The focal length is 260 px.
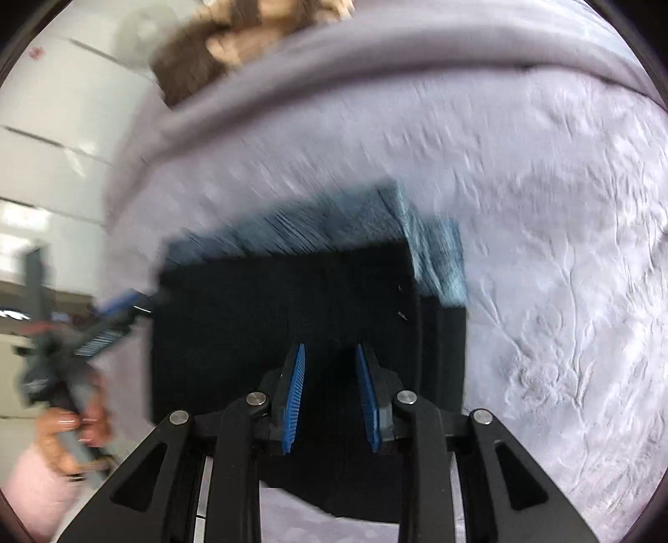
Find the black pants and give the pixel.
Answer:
(271,317)

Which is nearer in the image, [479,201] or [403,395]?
[403,395]

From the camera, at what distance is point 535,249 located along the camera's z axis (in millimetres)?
132

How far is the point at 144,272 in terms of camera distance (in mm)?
334

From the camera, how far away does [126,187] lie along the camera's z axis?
0.41 metres

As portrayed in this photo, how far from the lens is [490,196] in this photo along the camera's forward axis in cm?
14.7

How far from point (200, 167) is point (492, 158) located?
13.41 inches

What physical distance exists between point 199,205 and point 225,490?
0.31 m

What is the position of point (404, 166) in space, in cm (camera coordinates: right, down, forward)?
(5.6, -8.6, 17.2)

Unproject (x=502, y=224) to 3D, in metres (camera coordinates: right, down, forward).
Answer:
(0.119, -0.039, 0.145)

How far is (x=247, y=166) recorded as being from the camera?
0.819 ft

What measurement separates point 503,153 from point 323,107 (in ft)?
0.56

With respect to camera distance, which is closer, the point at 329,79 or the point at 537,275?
the point at 537,275

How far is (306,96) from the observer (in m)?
0.23

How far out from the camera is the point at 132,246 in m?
0.37

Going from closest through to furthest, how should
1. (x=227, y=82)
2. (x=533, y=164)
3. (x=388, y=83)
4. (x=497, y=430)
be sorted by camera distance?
1. (x=497, y=430)
2. (x=533, y=164)
3. (x=388, y=83)
4. (x=227, y=82)

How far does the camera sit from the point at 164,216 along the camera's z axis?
0.32 meters
